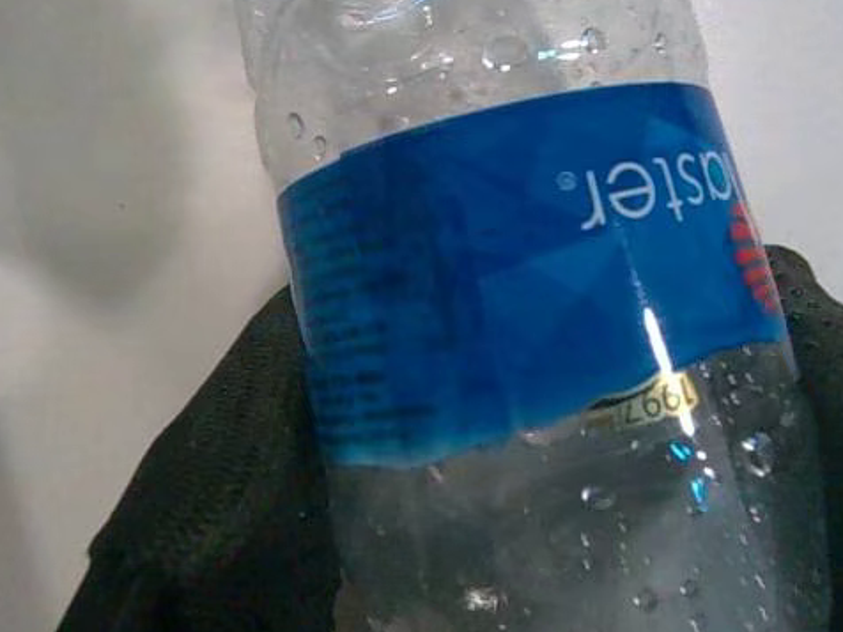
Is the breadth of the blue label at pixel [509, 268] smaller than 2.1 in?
Yes

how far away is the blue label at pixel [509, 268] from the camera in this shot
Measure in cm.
6.2

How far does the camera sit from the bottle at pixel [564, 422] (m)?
0.062

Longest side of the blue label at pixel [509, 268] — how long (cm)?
4.6

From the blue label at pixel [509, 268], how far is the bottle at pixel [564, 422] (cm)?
1.4

